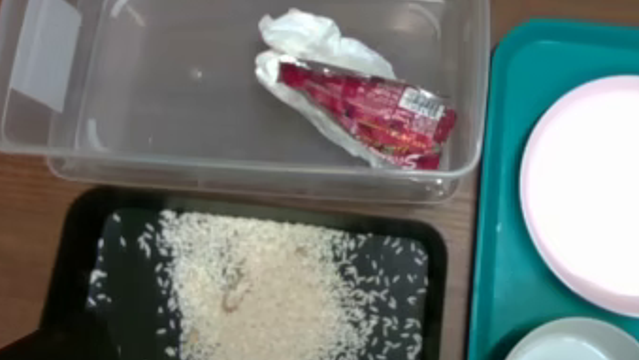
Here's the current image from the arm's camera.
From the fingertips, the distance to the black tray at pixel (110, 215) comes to 435 millimetres.
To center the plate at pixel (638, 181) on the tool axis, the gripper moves 180 millimetres right and 181 millimetres down.
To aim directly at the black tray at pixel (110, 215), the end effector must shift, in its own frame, down.
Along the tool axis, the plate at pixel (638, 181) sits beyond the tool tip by 347 millimetres.
